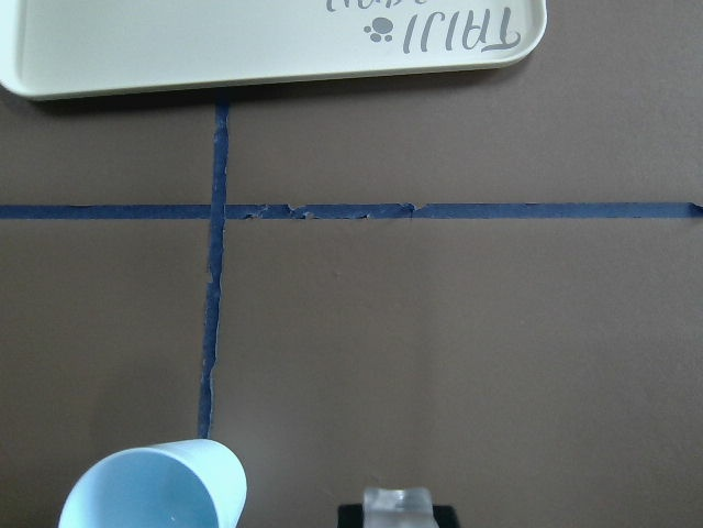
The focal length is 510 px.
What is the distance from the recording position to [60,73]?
0.36m

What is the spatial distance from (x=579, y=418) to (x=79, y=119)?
38.2cm

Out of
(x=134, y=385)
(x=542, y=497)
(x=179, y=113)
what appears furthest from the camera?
(x=179, y=113)

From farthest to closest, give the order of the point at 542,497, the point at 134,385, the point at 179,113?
the point at 179,113
the point at 134,385
the point at 542,497

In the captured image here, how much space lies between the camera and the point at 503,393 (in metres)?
0.31

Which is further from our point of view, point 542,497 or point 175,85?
point 175,85

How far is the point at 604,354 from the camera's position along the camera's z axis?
1.017 feet

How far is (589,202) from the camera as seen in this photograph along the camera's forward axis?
324 mm

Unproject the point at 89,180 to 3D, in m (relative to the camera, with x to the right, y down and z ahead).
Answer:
(-0.179, -0.055, 0.346)

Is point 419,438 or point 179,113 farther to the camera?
point 179,113

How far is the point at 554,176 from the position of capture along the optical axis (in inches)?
12.92

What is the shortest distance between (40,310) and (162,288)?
8.3 cm

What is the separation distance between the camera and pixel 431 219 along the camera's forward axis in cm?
32.8

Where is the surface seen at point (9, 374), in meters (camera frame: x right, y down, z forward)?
(-0.223, 0.073, 0.329)

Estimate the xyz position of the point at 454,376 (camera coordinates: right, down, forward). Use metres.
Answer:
(0.062, 0.070, 0.313)

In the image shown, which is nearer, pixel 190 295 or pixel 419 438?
pixel 419 438

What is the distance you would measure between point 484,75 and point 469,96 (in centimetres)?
1.8

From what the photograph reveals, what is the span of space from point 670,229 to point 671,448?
133mm

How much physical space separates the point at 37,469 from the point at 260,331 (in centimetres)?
16.4

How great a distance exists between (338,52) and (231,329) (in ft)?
0.66

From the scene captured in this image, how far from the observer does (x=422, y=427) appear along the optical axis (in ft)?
1.01

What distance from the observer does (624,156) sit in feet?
1.07

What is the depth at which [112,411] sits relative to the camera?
32.1cm
